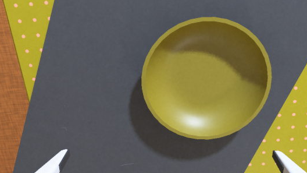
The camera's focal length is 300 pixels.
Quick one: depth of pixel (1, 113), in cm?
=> 106.6
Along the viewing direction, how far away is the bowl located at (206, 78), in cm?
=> 24.7
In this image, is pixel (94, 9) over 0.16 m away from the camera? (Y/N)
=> Y.
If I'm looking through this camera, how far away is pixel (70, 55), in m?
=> 0.251
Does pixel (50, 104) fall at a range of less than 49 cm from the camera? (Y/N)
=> Y.
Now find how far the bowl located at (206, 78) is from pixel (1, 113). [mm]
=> 1010
